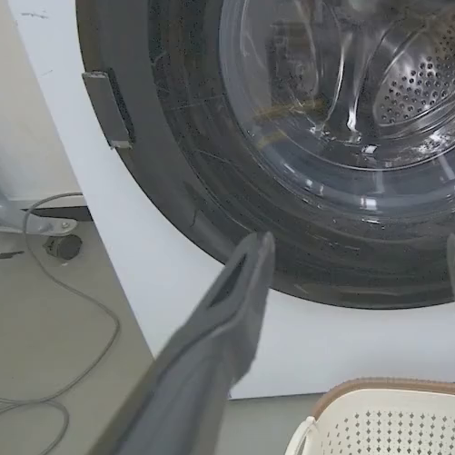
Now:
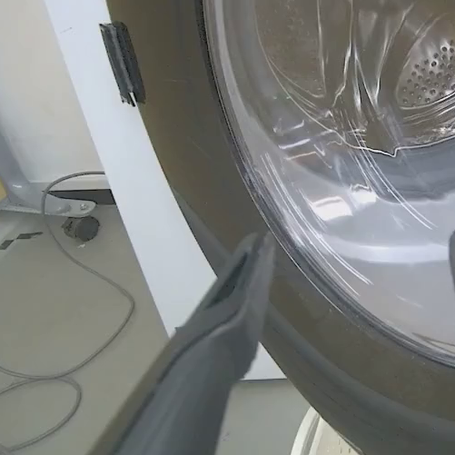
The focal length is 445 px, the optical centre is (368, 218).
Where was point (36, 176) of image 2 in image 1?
[16, 194]
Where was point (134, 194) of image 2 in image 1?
[117, 221]
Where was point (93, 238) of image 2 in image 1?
[75, 256]
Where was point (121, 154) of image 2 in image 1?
[104, 188]
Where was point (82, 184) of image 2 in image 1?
[62, 203]
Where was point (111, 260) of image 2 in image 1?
[94, 279]
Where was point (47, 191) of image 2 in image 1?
[28, 210]
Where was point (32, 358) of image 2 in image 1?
[17, 382]
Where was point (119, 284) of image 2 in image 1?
[103, 304]
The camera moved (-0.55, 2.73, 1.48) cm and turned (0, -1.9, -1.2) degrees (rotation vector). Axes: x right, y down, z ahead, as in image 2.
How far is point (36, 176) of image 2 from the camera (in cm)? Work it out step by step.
In image 1: (16, 194)
Lens distortion: too large to triangulate
Depth by eye: about 101.8 cm
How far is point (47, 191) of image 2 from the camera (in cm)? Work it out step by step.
In image 1: (28, 210)
Lens distortion: too large to triangulate
Depth by eye: about 100.8 cm
